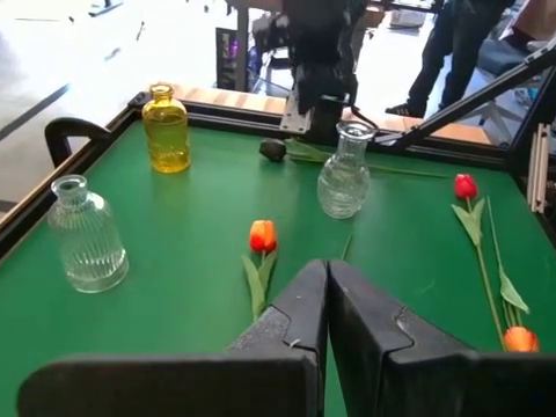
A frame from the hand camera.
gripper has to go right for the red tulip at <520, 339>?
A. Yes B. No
A.
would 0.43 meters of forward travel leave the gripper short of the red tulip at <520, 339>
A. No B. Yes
A.
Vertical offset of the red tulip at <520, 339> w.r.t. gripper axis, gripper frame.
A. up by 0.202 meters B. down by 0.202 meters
B.
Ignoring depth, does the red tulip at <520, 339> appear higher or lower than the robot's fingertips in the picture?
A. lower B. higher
A.
